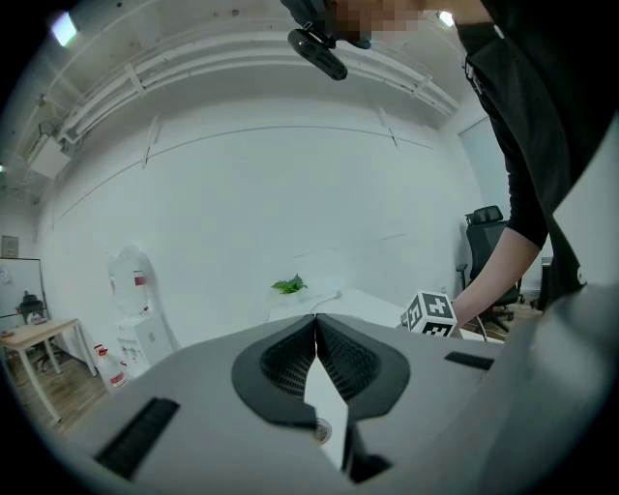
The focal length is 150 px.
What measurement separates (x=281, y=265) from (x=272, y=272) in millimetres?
78

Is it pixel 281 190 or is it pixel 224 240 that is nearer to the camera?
pixel 224 240

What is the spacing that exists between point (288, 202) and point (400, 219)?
100.3cm

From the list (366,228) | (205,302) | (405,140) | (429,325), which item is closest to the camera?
(429,325)

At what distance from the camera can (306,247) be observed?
100.1 centimetres

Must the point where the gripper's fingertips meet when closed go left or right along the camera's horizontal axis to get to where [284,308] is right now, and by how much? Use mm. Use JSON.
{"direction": "left", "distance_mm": 180}

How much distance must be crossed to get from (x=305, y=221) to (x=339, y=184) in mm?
425

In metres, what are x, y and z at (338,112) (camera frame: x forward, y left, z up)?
(1.160, -0.258, 1.361)

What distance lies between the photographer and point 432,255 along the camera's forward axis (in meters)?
1.31

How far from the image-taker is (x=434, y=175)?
1413 mm

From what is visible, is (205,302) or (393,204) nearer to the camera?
(205,302)

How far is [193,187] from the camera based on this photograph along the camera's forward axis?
0.84 metres

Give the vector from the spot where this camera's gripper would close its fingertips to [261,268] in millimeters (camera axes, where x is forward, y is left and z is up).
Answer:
(816, 343, -89)

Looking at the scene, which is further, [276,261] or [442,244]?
[442,244]

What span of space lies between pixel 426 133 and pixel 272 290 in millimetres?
2789

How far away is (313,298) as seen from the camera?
97.7 centimetres

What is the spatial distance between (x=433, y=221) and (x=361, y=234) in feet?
3.30

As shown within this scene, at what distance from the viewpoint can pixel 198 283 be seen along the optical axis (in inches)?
32.41

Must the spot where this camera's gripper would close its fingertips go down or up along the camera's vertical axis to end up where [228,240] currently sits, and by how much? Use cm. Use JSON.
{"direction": "up", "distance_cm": 9.6}

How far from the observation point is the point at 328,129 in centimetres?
111.1

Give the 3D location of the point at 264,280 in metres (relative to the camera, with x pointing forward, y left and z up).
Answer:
(0.924, 0.316, -0.226)

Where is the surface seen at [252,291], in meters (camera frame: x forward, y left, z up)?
(0.902, 0.393, -0.296)

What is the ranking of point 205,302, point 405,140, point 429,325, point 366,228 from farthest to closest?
point 405,140, point 366,228, point 205,302, point 429,325

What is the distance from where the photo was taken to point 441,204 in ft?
4.59

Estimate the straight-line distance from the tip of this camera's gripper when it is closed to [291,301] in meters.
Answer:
0.84

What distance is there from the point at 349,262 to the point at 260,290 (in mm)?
661

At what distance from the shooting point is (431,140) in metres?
1.50
